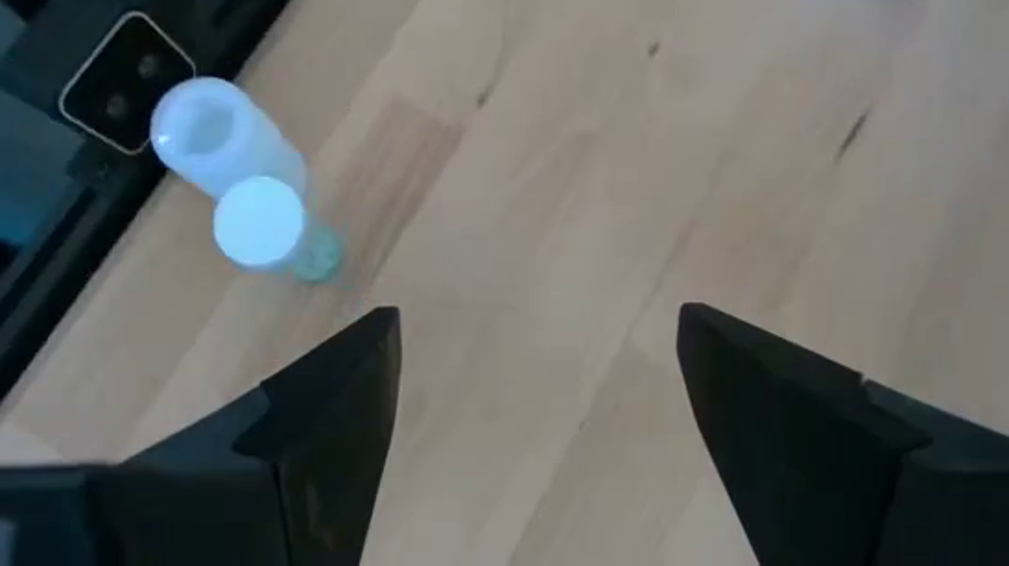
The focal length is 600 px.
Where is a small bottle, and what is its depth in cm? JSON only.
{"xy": [275, 240], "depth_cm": 17.3}
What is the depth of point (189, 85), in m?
0.18
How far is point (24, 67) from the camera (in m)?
0.19
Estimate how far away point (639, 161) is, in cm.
24.2
